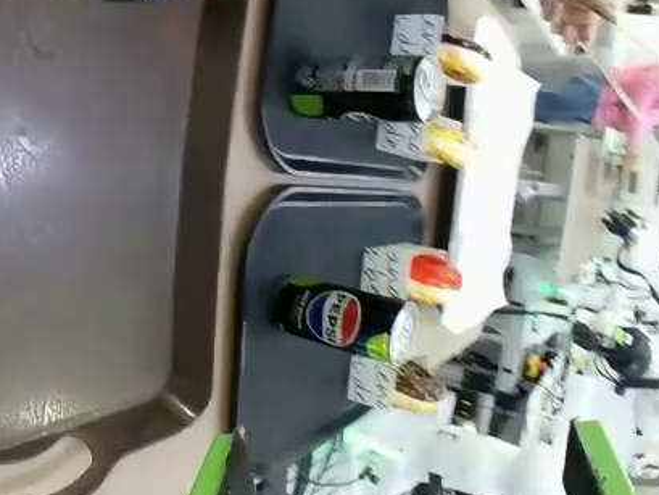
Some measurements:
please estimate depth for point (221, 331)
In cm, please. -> 44.0 cm.
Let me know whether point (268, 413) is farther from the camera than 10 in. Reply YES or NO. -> YES.
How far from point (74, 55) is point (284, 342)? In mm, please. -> 309 mm.
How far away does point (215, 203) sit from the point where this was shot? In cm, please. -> 38.2 cm.
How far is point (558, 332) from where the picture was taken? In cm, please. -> 280.4 cm.
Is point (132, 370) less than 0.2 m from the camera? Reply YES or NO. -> NO.
